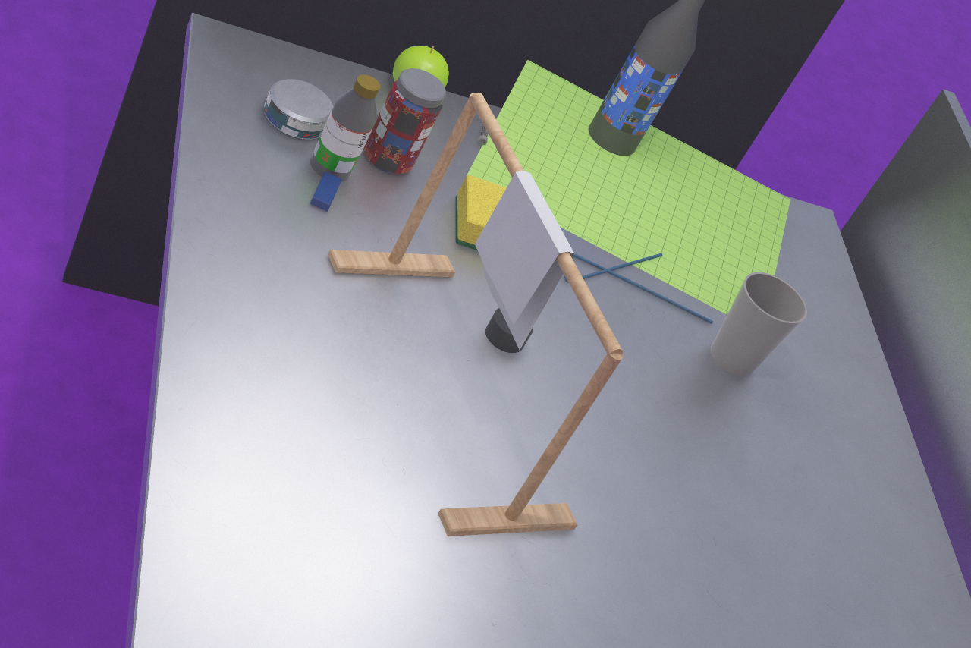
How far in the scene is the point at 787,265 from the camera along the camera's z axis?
7.812 feet

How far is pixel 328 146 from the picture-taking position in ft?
6.758

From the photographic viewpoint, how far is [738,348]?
211.1 centimetres

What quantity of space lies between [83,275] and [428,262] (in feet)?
3.754

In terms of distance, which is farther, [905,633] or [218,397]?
[905,633]

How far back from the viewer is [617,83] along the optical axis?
7.746 feet

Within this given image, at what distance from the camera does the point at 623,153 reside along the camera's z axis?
7.902 feet

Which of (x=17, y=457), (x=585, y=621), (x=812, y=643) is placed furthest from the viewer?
(x=17, y=457)

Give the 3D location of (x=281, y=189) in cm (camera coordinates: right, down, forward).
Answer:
(-24.8, -16.4, 203.4)

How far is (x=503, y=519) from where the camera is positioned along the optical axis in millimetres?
1767

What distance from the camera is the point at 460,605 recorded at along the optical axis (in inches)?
65.84

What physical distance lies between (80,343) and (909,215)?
1409 millimetres

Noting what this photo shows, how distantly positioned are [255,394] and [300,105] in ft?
1.618

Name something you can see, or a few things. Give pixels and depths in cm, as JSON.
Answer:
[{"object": "block", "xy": [325, 191], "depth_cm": 204.6}, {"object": "jar", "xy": [405, 121], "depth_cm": 208.9}]

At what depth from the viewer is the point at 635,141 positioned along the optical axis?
240.0cm

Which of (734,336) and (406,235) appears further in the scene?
(734,336)

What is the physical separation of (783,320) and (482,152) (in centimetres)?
48.2

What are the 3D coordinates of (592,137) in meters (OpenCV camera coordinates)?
(0.154, -0.268, 2.410)
